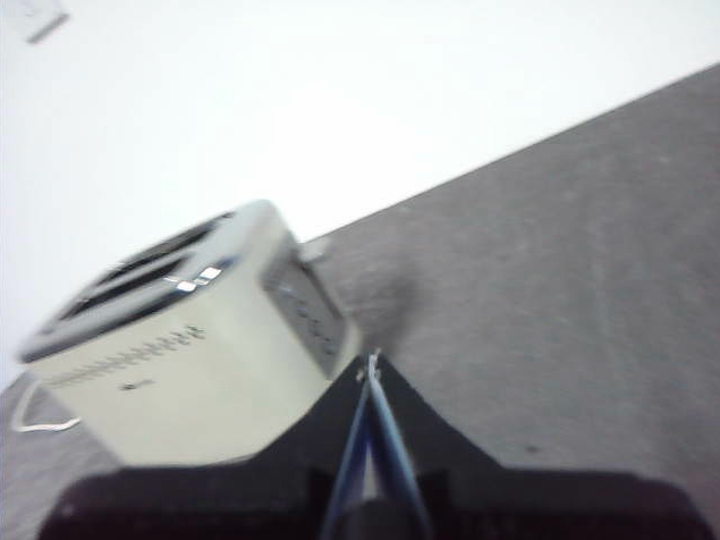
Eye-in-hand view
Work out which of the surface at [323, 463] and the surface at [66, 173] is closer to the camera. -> the surface at [323, 463]
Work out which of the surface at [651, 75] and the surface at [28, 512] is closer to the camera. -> the surface at [28, 512]
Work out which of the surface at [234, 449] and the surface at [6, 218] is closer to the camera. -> the surface at [234, 449]
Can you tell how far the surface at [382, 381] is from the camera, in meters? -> 0.111 m
